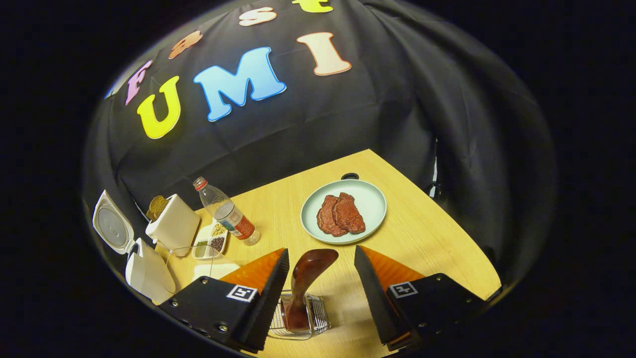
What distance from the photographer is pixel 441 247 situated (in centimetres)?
21.4

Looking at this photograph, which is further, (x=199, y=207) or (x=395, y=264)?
(x=199, y=207)

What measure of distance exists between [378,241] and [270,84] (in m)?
0.683

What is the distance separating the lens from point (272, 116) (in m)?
0.572

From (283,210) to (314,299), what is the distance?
322mm

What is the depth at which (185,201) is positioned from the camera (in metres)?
0.664

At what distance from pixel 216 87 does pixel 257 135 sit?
32.4 cm

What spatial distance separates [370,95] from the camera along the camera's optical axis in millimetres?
567

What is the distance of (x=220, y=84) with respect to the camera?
449mm

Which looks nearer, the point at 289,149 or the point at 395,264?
the point at 395,264

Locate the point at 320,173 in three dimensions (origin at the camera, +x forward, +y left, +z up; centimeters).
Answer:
(56.6, -0.1, 3.1)

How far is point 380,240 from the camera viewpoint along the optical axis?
0.937ft

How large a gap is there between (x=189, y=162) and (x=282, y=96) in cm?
55.1

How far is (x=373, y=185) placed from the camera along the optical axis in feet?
1.242

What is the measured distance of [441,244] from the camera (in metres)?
0.220

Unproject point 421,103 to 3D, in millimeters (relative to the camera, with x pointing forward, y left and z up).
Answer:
(524, -448, 391)

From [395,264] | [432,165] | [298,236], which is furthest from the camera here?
[432,165]

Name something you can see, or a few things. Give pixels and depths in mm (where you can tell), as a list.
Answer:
- wooden spoon [304, 286]
- wire chopstick holder [300, 320]
- plastic bottle [226, 211]: 306 mm
- grain dish [211, 241]: 396 mm
- pale green plate [372, 199]: 369 mm
- tabletop [427, 233]: 253 mm
